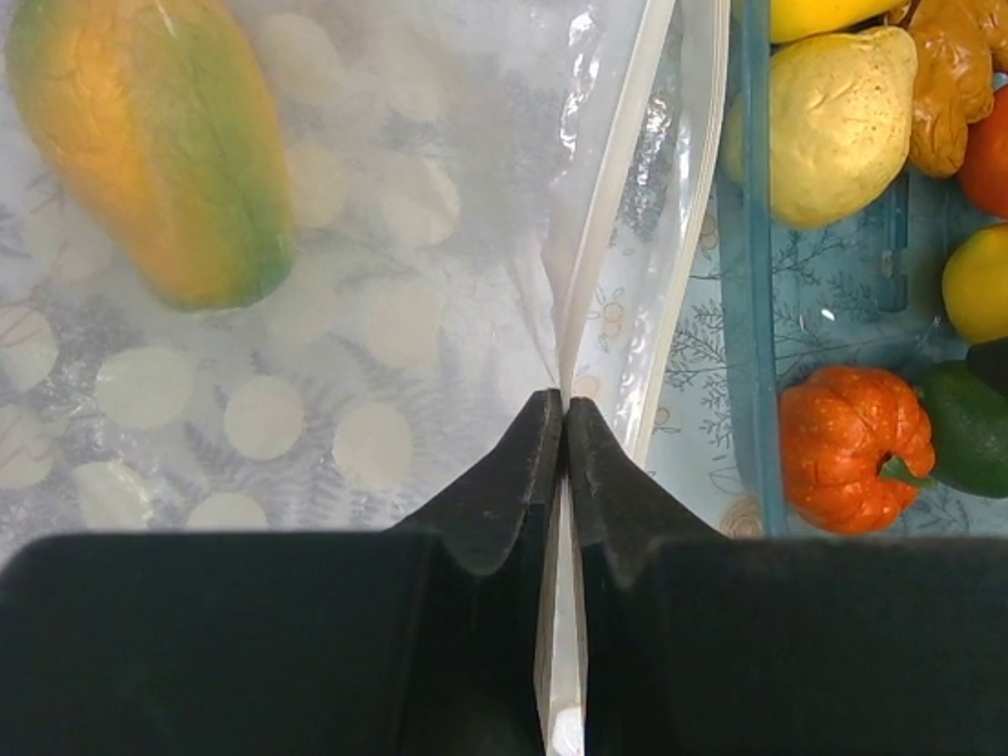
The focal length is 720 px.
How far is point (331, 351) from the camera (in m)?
0.290
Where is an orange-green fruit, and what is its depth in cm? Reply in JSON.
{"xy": [136, 79], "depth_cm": 18.9}
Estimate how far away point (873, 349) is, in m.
0.385
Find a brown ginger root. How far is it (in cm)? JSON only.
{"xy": [968, 21], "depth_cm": 33.0}
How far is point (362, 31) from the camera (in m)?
0.273
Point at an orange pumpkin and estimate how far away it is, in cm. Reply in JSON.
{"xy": [853, 426], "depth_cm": 32.4}
